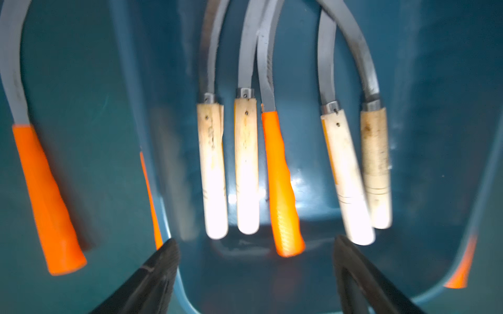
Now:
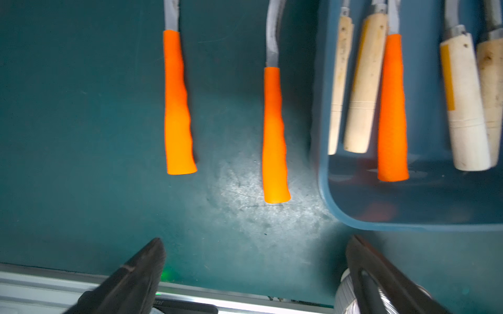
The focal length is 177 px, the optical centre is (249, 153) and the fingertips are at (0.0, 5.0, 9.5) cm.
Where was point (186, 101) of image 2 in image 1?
[60, 195]
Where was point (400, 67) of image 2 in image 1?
[280, 146]
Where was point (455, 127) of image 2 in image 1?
[340, 200]
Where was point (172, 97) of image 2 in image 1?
[39, 197]
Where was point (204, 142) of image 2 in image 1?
[93, 228]
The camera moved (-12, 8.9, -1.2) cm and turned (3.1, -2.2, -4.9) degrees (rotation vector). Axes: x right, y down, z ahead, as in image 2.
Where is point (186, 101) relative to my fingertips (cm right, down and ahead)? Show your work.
Match in image 1: (60, 195)
Lens distortion: small
Corrected for the turn = (60, 195) rotated by (-3.1, 2.2, 4.9) degrees = (69, 188)
Shift in x = 69 − 186 = -117 px
Pixels from centre = 69 − 249 = -180 px
Depth = (focal length × move right − pixels from centre × move ahead) / shift = (177 × (-12) − (-180) × (-1.2)) / (-117) = (-2124 − 216) / (-117) = -2340 / (-117) = 20.0 cm
Right of the camera ≈ -7.1 cm
Down from the camera ≈ -5.5 cm
From the fingertips = (right, down, depth) − fingertips = (-7.1, -5.5, 20.0) − (0.0, 5.0, 9.5) = (-7.1, -10.5, 10.5) cm
If I closed now, would that point be between the fingertips? no
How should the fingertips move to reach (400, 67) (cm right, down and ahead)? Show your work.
Match in image 1: (280, 146)
Lens distortion: small
Corrected for the turn = (280, 146) rotated by (-3.1, 2.2, 4.9) degrees = (287, 159)
Shift in x = 287 − 400 = -113 px
Pixels from centre = 287 − 249 = 38 px
Depth = (focal length × move right − pixels from centre × move ahead) / shift = (177 × (-12) − 38 × (-1.2)) / (-113) = (-2124 − (-45.6)) / (-113) = -2078.4 / (-113) = 18.4 cm
Right of the camera ≈ 15.8 cm
Down from the camera ≈ -8.4 cm
From the fingertips = (right, down, depth) − fingertips = (15.8, -8.4, 18.4) − (0.0, 5.0, 9.5) = (15.8, -13.4, 8.9) cm
If I closed now, would that point be between the fingertips? no
